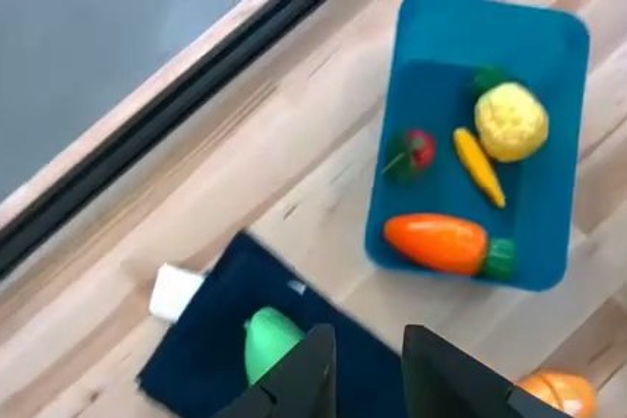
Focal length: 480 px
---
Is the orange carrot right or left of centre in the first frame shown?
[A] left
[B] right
[B]
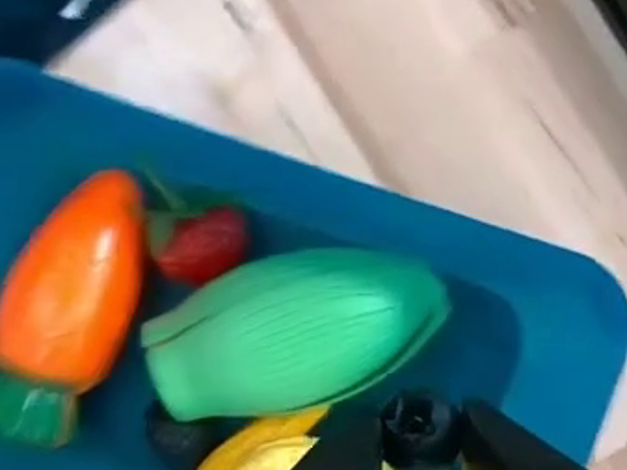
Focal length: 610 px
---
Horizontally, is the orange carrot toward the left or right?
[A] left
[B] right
[A]
